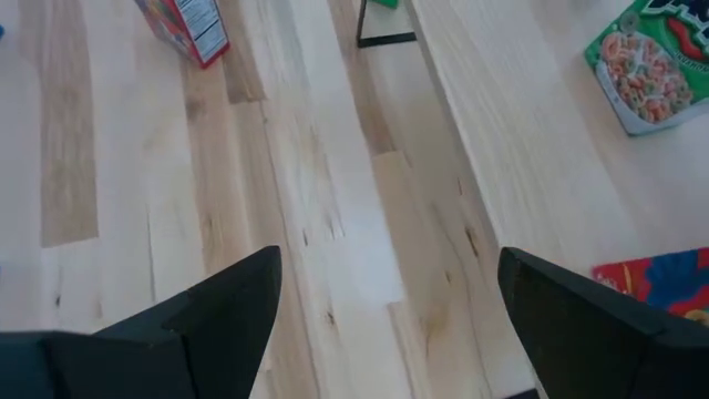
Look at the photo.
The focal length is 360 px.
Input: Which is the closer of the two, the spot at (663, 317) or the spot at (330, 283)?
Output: Of the spot at (663, 317) and the spot at (330, 283), the shallower in depth is the spot at (663, 317).
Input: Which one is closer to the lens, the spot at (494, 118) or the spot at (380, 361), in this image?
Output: Measured from the camera, the closer of the spot at (494, 118) and the spot at (380, 361) is the spot at (494, 118).
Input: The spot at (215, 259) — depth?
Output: Looking through the camera, the spot at (215, 259) is about 330 mm away.
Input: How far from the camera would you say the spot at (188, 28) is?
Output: The spot at (188, 28) appears at a camera distance of 331 mm.
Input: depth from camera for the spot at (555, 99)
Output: The spot at (555, 99) is at a depth of 245 mm.
